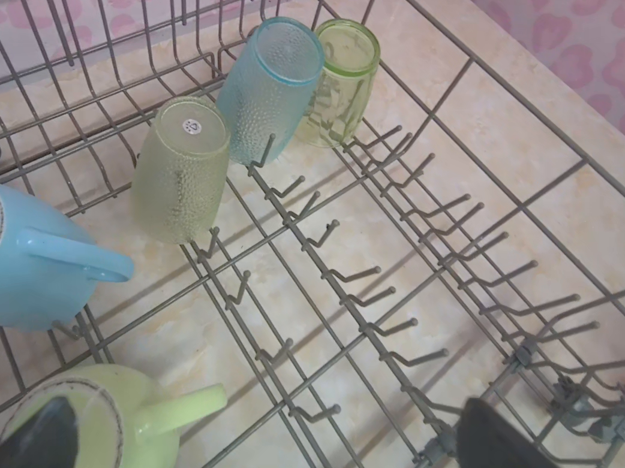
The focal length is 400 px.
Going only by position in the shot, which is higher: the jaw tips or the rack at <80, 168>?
the rack at <80, 168>
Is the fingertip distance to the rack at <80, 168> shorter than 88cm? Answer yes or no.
yes
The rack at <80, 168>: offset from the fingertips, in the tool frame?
left: 17.7cm, down: 7.2cm, forward: 30.9cm
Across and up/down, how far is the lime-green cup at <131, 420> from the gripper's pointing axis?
left: 6.0cm, down: 8.8cm
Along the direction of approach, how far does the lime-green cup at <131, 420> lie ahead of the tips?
6.4cm
